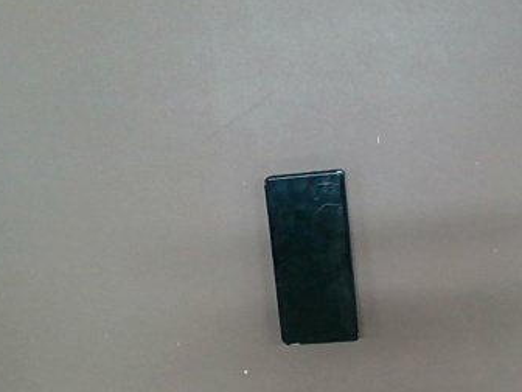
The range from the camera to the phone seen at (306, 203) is 54 centimeters.
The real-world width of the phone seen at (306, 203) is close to 7 centimeters.
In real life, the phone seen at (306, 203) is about 16 centimeters long.
